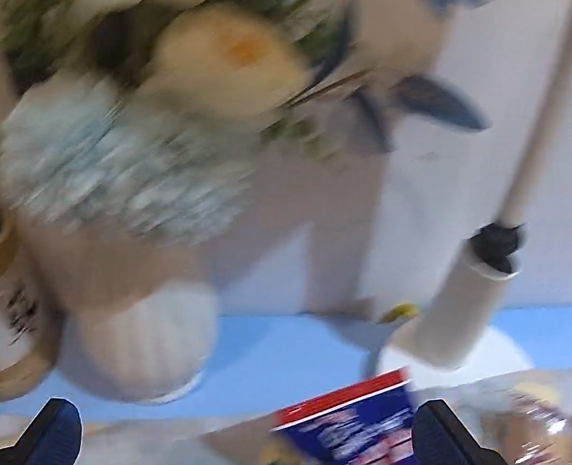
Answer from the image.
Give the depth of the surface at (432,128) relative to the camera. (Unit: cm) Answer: 26.9
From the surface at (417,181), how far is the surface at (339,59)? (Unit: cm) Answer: 14.0
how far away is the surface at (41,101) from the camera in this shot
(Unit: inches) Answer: 5.2
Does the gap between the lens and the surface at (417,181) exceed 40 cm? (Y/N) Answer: N
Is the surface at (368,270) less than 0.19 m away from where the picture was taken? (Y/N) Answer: N
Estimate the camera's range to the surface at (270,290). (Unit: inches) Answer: 13.2
